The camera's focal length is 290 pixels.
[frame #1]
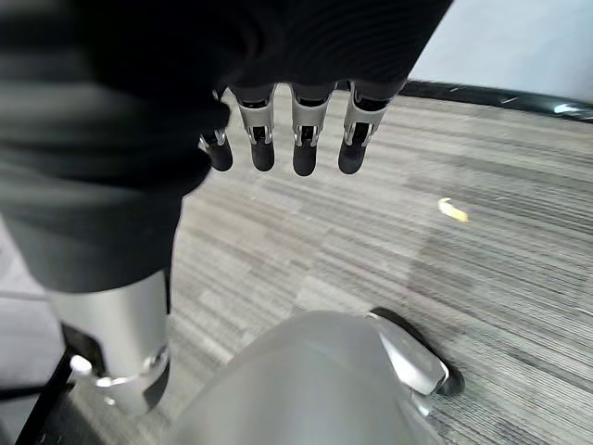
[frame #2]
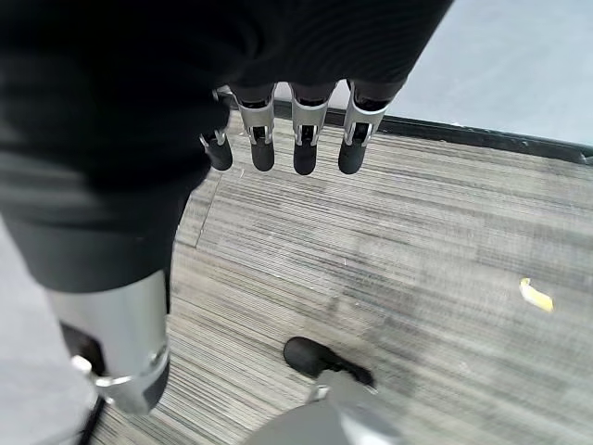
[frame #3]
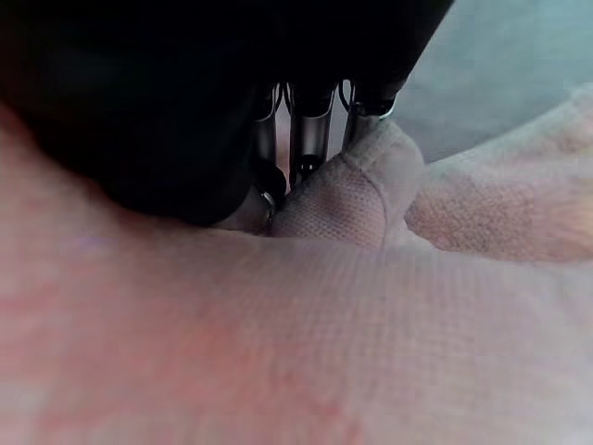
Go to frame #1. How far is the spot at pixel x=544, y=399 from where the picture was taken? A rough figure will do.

Approximately 45 cm

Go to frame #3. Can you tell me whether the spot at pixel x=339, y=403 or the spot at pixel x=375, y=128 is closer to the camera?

The spot at pixel x=339, y=403

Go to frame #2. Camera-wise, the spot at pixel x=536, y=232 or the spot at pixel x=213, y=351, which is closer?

The spot at pixel x=536, y=232

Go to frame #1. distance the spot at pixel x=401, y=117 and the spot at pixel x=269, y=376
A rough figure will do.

Approximately 69 cm

